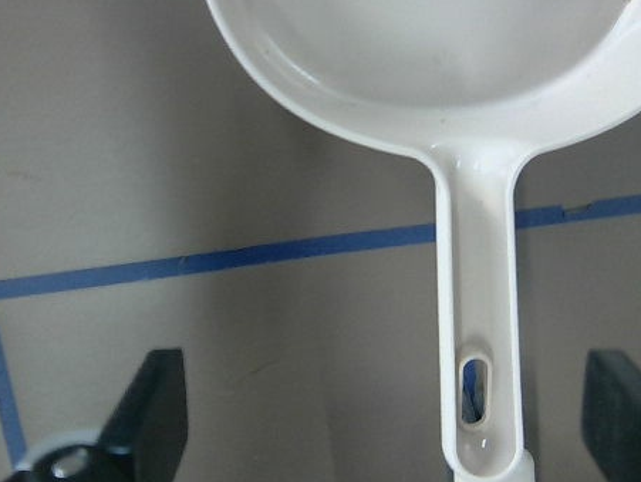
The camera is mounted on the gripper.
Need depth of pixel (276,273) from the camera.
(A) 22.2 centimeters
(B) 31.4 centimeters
B
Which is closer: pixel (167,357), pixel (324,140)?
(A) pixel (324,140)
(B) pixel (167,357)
B
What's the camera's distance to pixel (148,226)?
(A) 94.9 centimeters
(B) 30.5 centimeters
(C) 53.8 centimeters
B
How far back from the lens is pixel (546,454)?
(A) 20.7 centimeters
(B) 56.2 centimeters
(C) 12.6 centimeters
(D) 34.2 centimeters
D
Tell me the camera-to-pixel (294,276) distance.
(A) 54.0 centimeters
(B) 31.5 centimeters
B
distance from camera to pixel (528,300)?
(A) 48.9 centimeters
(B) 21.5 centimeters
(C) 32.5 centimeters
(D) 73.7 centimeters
C
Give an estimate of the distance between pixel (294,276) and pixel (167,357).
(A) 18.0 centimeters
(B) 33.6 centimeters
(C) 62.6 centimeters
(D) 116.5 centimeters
A
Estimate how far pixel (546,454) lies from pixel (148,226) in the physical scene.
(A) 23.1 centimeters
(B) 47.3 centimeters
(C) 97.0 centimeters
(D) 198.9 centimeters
A
